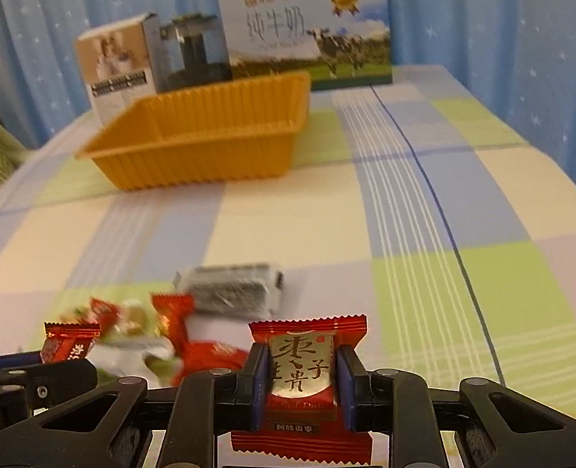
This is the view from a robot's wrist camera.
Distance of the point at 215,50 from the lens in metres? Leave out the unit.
0.668
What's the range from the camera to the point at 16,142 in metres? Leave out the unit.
1.284
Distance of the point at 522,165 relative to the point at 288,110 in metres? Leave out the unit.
0.322
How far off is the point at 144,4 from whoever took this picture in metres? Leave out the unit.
0.900
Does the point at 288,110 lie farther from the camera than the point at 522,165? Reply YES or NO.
YES
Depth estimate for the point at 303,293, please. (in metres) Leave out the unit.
0.313
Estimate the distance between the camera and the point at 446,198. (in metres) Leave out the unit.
0.385
